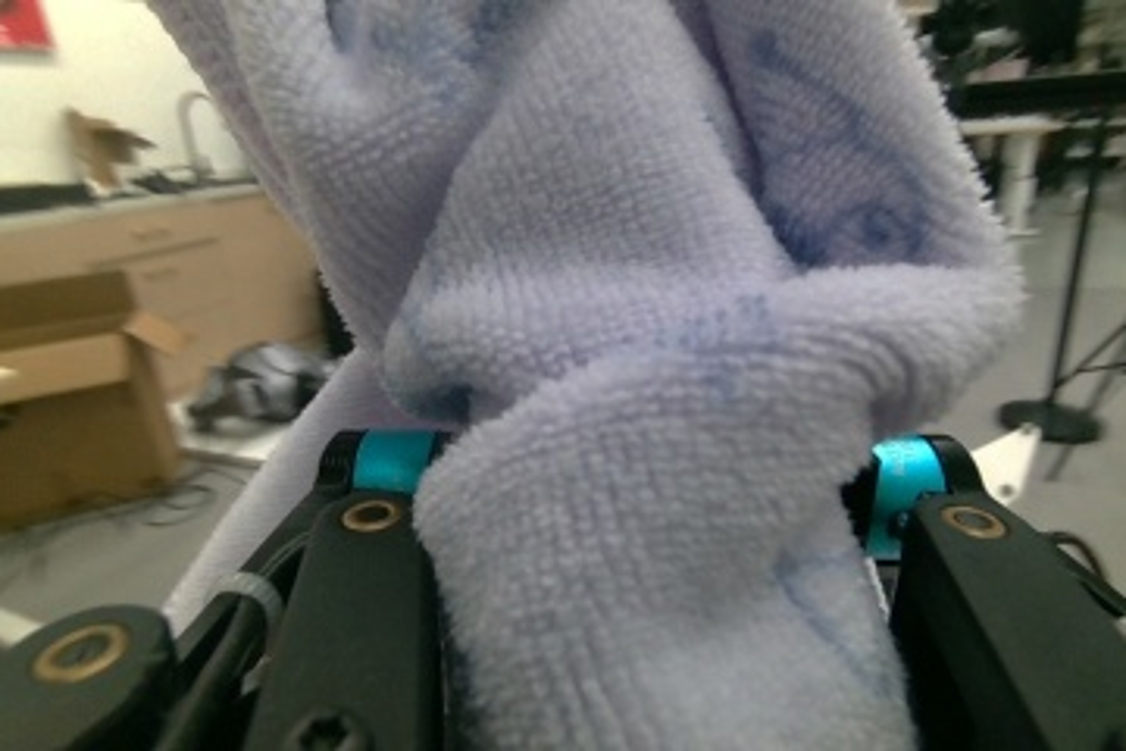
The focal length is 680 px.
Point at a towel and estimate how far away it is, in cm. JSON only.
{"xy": [633, 195], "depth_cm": 6.9}
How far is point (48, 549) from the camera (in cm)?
185.3
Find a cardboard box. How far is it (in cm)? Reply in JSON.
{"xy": [67, 449], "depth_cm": 196.6}
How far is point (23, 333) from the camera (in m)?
1.99
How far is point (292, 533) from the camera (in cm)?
8.0
